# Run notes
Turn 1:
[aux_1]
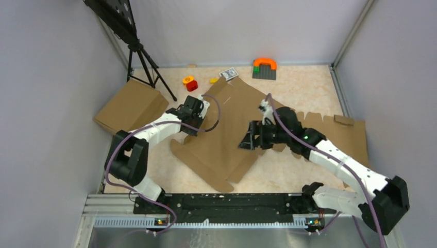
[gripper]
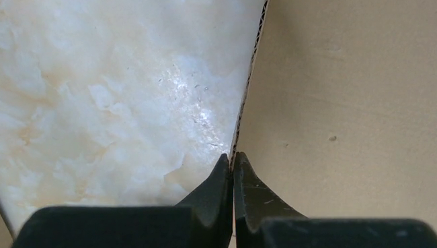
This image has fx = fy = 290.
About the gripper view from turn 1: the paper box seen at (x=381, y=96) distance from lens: 16.0 centimeters.
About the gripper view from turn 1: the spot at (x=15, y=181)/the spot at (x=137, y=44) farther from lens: The spot at (x=15, y=181).
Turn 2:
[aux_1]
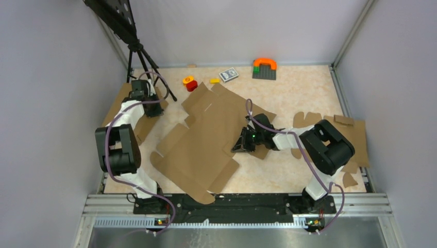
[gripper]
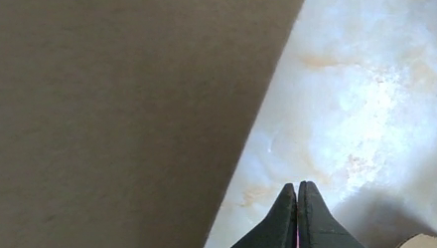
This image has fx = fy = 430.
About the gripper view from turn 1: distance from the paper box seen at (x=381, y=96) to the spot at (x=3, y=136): 25.9 centimeters.
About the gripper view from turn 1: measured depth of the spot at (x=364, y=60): 15.3 centimeters.
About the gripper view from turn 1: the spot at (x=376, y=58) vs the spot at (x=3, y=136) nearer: The spot at (x=376, y=58).
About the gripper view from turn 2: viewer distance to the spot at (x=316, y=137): 20.8 centimeters.
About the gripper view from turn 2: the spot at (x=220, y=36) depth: 9.1 centimeters.
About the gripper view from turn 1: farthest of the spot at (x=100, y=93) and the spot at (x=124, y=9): The spot at (x=100, y=93).
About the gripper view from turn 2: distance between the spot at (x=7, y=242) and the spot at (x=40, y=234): 0.5 centimeters.
